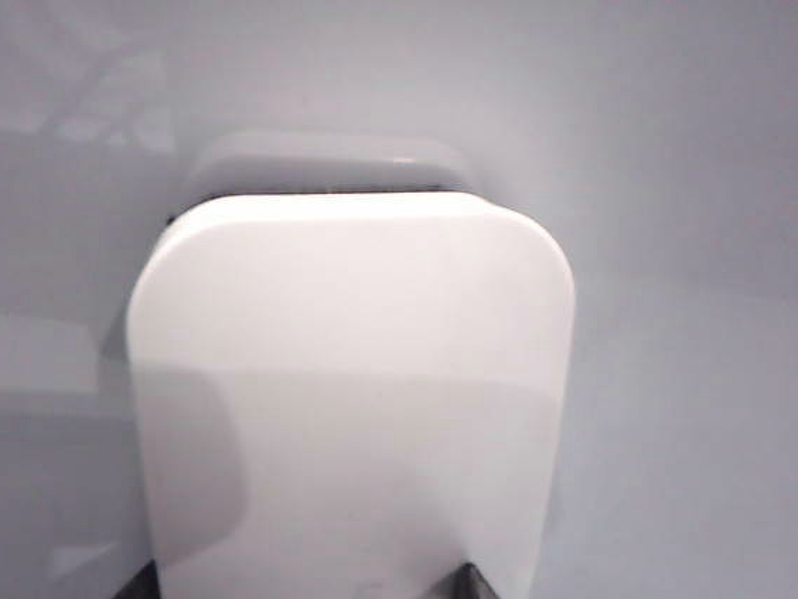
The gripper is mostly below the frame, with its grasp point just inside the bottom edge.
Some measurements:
Query: Give the along-axis distance from the fingertip plane to the whiteboard eraser located at (350, 426).
Result: approximately 0.011 m
Query: Tell me the sideways offset of the whiteboard eraser located at (350, 426) relative to the end effector.
Result: right by 0.005 m
Query: Teleop question: on the wrist feed, do I drive up or down to aim at the whiteboard eraser located at (350, 426)?
Result: up
